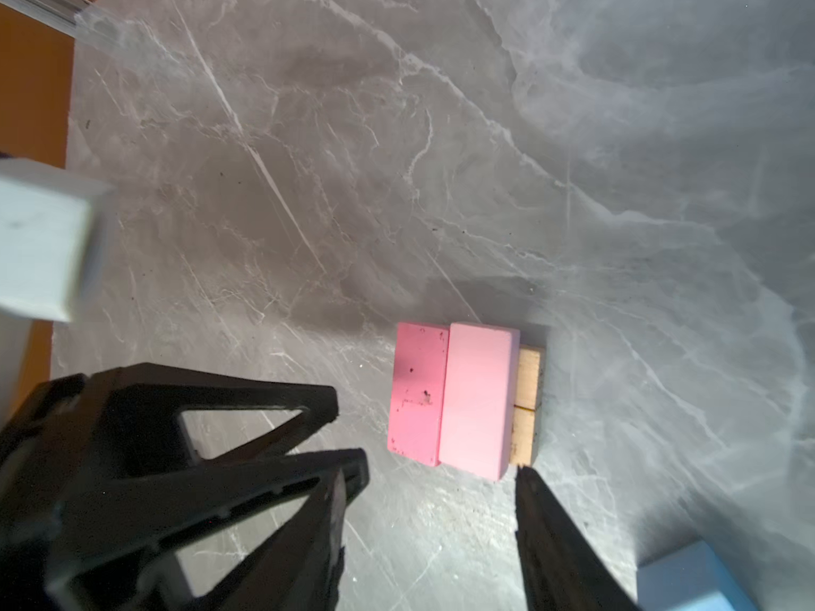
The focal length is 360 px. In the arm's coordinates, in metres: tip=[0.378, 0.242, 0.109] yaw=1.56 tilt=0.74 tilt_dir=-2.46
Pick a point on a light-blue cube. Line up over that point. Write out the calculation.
Light-blue cube: pixel (688, 581)
Where the gripper would land: (504, 421)
Error right in the image ≈ 0.063 m
Error up in the image ≈ -0.046 m
Image right, in the arm's axes = (cos(yaw), sin(yaw)) = (cos(1.56), sin(1.56)) = (0.011, 1.000)
Image up, in the arm's axes = (-sin(yaw), cos(yaw)) = (-1.000, 0.011)
Move = error right · image right + error up · image up = 0.063 · (0.011, 1.000) + (-0.046) · (-1.000, 0.011) = (0.047, 0.062) m
Goal = tip + move = (0.378, 0.242) + (0.047, 0.062) = (0.425, 0.304) m
Length of the move = √(0.047² + 0.062²) = 0.078 m
Lined up to begin with (within 0.02 m)? 0.078 ≥ 0.02, so no
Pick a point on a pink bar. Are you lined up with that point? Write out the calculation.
Pink bar: pixel (482, 346)
Where the gripper would land: (504, 421)
Error right in the image ≈ -0.009 m
Error up in the image ≈ 0.029 m
Image right, in the arm's axes = (cos(yaw), sin(yaw)) = (cos(1.56), sin(1.56)) = (0.011, 1.000)
Image up, in the arm's axes = (-sin(yaw), cos(yaw)) = (-1.000, 0.011)
Move = error right · image right + error up · image up = -0.009 · (0.011, 1.000) + 0.029 · (-1.000, 0.011) = (-0.029, -0.009) m
Goal = tip + move = (0.378, 0.242) + (-0.029, -0.009) = (0.349, 0.233) m
Length of the move = √((-0.029)² + (-0.009)²) = 0.030 m
Lined up (within 0.02 m)? 0.030 ≥ 0.02, so no
